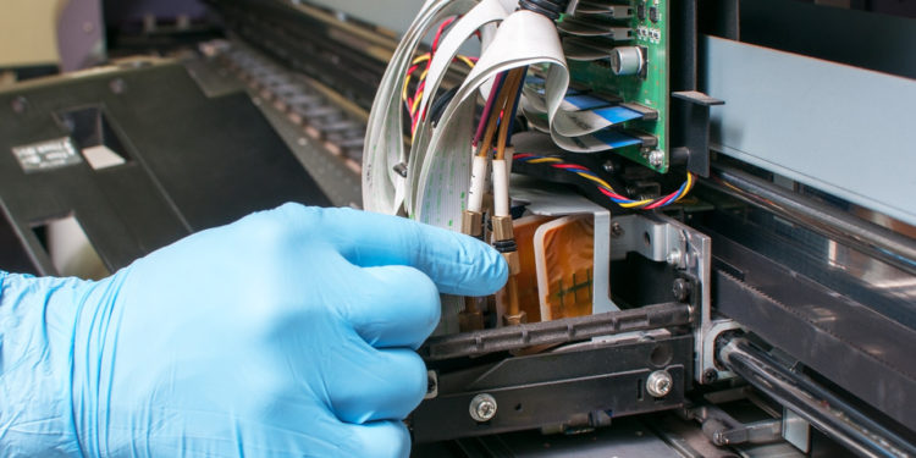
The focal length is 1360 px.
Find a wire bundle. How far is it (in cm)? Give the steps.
Position in the image: (608, 187)
Edges: (513, 158), (679, 199)
Apparent span = sqrt((679 - 513)**2 + (199 - 158)**2) = 171 px
Real span ~ 7.0 cm
Depth = focal length * real span / apparent span = 1360 * 7.0 / 171 = 55.7 cm
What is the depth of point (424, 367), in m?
0.522
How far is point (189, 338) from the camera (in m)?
0.504
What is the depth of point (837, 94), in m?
0.478
